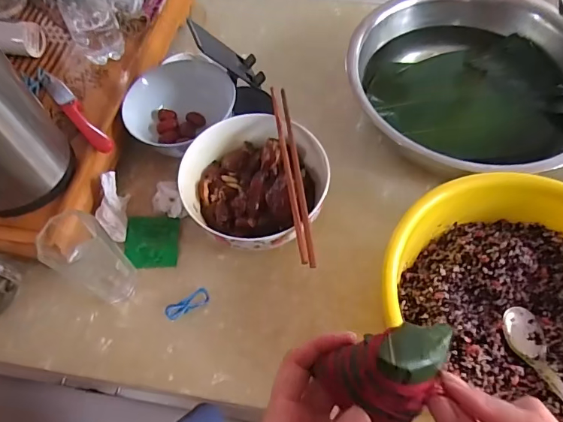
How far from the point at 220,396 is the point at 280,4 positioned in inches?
26.87

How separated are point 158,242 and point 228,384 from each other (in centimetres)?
19.7

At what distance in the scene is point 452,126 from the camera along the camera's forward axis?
0.60 meters

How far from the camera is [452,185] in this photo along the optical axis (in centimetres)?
46.5

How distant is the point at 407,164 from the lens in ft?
1.97

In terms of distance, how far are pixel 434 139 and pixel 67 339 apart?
53.5 cm

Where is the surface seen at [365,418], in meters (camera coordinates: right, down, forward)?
(0.044, 0.108, 0.226)

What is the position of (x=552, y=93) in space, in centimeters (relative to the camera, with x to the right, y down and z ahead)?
(37.4, -16.2, 59.6)

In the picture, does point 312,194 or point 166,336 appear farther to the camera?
point 312,194

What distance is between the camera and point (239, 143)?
57.3 cm

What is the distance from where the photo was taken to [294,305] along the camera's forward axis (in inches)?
20.00

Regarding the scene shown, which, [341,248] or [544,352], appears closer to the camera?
[544,352]

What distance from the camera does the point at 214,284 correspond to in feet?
1.72

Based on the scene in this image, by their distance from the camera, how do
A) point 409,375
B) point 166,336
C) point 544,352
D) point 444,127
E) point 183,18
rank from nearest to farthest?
point 409,375 → point 544,352 → point 166,336 → point 444,127 → point 183,18

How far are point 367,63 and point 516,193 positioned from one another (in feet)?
0.93

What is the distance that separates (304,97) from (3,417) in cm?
76.7

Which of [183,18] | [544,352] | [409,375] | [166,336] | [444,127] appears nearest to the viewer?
[409,375]

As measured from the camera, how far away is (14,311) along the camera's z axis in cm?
51.5

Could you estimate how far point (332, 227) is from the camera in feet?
1.84

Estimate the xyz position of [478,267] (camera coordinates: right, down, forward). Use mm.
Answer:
(217, 62, 476)

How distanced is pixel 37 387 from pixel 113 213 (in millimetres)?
487

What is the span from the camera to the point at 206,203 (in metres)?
0.54
